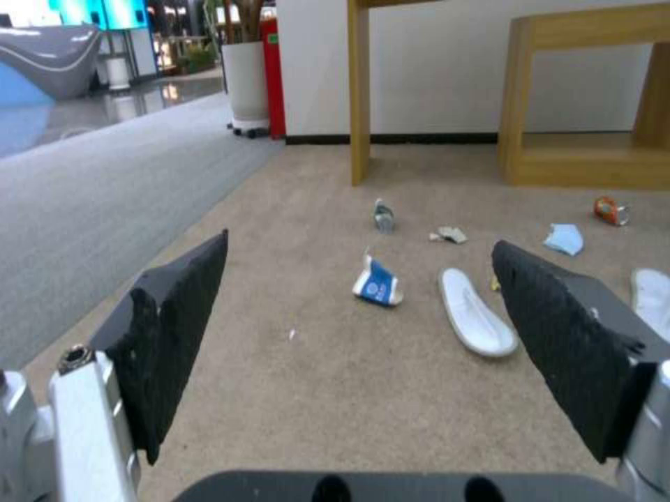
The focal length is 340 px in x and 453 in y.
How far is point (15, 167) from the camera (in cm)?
224.3
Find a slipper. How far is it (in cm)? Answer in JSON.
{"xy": [480, 328], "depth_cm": 71.2}
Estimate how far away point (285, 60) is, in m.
2.027
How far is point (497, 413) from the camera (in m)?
0.595
